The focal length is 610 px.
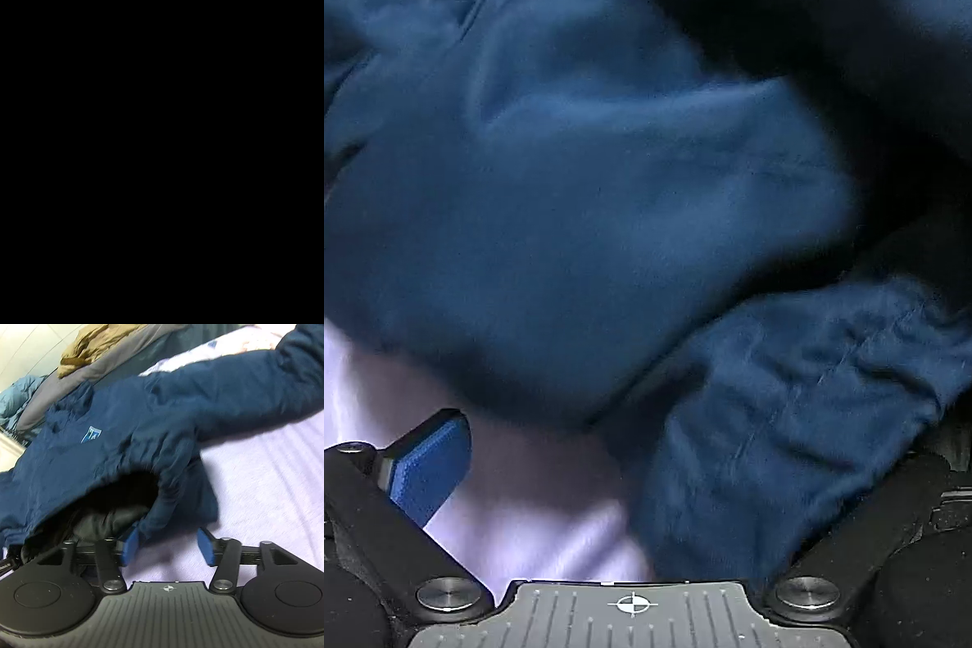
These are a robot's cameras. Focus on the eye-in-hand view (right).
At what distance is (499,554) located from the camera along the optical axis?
0.172 meters

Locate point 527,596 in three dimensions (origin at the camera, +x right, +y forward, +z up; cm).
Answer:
(-1.4, 6.6, -3.2)

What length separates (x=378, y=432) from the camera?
20.6cm

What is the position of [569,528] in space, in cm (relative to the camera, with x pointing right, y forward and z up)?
(-2.3, 17.4, -6.0)

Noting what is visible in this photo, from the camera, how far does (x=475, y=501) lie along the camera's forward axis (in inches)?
7.21

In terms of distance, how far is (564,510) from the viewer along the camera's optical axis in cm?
17.7

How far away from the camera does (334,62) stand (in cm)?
24.9

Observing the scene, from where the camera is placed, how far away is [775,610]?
65 millimetres

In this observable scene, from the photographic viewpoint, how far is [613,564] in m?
0.166

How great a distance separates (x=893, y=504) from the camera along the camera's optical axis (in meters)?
0.085

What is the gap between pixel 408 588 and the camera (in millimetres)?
65

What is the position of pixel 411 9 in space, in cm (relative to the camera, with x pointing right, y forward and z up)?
(-11.7, 26.3, 15.4)

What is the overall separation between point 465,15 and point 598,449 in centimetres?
21.0
